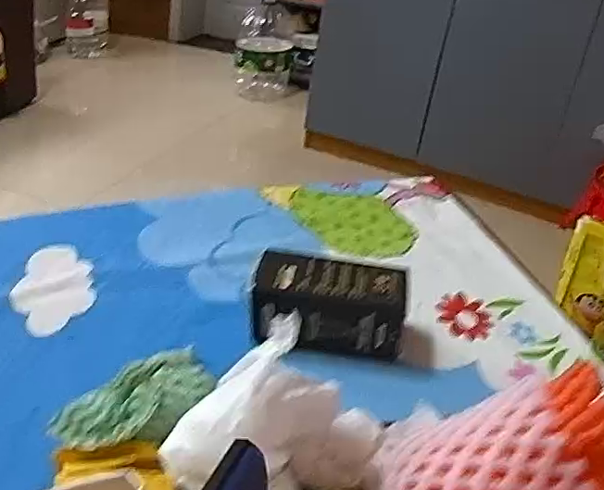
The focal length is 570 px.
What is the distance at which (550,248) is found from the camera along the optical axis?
5.121 feet

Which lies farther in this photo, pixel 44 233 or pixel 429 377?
pixel 44 233

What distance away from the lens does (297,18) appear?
2310 mm

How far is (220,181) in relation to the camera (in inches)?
68.74

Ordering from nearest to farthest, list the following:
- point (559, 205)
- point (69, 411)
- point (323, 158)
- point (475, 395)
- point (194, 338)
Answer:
point (69, 411), point (475, 395), point (194, 338), point (559, 205), point (323, 158)

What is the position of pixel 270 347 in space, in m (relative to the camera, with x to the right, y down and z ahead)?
(-0.012, 0.038, 0.210)

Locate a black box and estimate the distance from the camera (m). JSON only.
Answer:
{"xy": [330, 304], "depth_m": 0.296}

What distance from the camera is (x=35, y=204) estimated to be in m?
1.580

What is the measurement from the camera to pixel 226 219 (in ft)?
1.385

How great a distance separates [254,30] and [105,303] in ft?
6.921

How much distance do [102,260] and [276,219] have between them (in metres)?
0.133

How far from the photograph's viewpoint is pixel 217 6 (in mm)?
3105

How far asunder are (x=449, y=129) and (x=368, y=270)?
1.496 meters

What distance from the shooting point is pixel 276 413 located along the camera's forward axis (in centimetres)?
19.5

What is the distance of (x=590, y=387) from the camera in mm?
169

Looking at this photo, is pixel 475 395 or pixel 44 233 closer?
pixel 475 395

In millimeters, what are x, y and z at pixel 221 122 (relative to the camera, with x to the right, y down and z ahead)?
(-315, -459, 2120)

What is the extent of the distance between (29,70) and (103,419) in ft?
7.446
